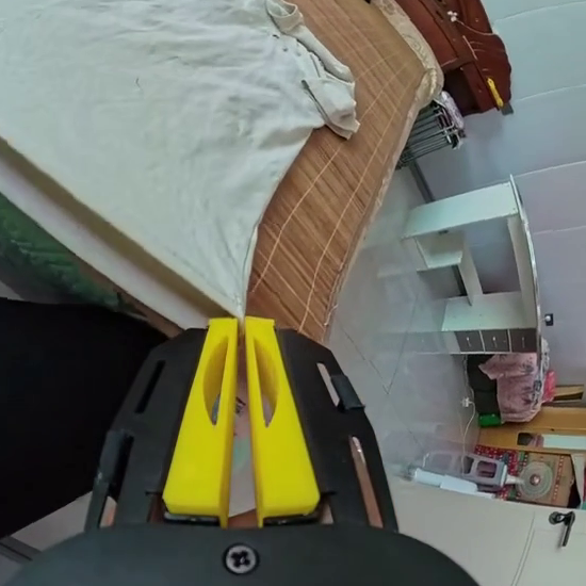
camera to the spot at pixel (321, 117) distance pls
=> approximately 0.41m
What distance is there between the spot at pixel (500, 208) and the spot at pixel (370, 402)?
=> approximately 1.22m
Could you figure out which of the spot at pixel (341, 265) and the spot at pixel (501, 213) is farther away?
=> the spot at pixel (501, 213)
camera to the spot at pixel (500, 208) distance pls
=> approximately 1.38m
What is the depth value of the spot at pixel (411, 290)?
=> approximately 1.82m
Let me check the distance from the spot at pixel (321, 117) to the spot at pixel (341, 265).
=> approximately 0.23m
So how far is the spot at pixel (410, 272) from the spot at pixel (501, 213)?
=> approximately 0.66m
